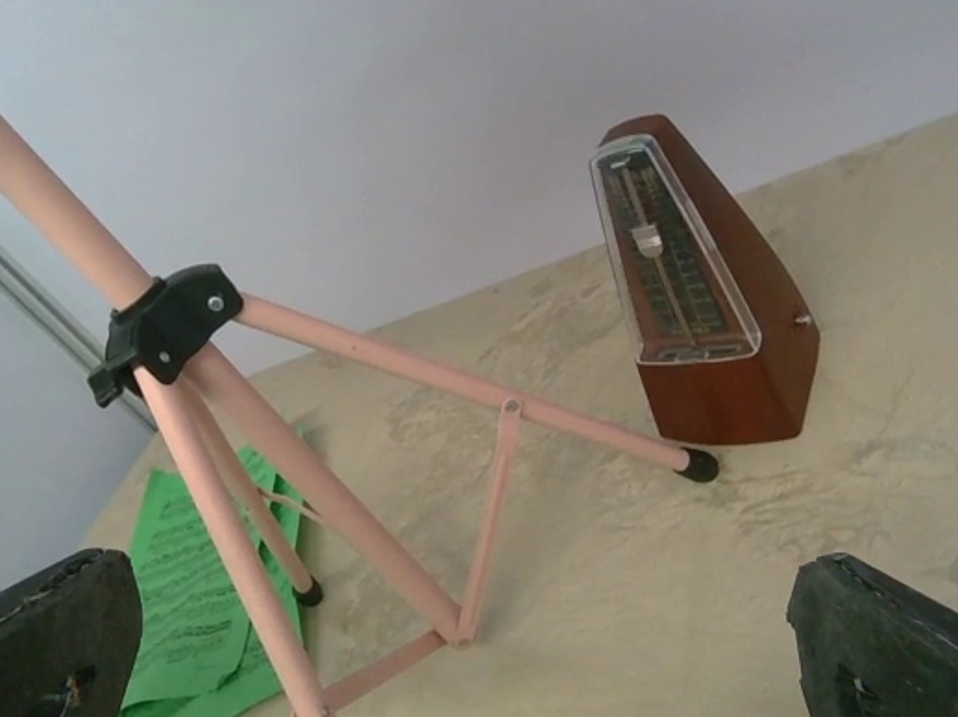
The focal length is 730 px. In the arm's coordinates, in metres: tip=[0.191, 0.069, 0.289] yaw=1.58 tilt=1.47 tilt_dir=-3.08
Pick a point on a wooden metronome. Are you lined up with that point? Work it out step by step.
Wooden metronome: at (707, 302)
Where the gripper would land, going straight down: below the image
Error right in the image ≈ 0.055 m
Error up in the image ≈ 0.302 m
Image right, in the arm's axes = (cos(yaw), sin(yaw)) = (cos(1.58), sin(1.58)) = (-0.009, 1.000)
Image up, in the arm's axes = (-sin(yaw), cos(yaw)) = (-1.000, -0.009)
Move = error right * image right + error up * image up = 0.055 * (-0.009, 1.000) + 0.302 * (-1.000, -0.009) = (-0.302, 0.052) m
Goal = tip + move = (0.191, 0.069) + (-0.302, 0.052) = (-0.111, 0.121) m
Length of the move = sqrt((-0.302)^2 + 0.052^2) = 0.306 m
Lined up (within 0.02 m)? 0.306 >= 0.02, so no
